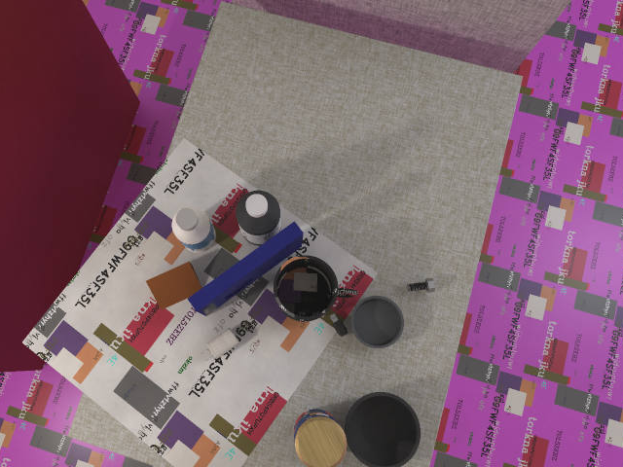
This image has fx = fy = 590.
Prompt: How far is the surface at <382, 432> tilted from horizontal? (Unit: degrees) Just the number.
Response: 0

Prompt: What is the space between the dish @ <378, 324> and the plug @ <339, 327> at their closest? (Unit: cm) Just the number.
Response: 0.8

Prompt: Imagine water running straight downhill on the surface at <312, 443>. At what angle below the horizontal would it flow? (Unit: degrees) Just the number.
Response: 0

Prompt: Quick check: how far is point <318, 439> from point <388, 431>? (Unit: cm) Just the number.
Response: 16.1

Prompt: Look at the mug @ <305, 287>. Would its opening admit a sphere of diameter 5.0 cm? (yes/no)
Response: Yes

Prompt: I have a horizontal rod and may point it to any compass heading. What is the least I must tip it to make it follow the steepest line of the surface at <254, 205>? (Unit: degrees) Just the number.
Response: 0

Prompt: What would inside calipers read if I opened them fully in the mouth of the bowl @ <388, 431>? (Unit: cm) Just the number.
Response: 9.4

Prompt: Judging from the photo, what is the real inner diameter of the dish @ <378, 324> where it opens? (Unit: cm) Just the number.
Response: 7.0

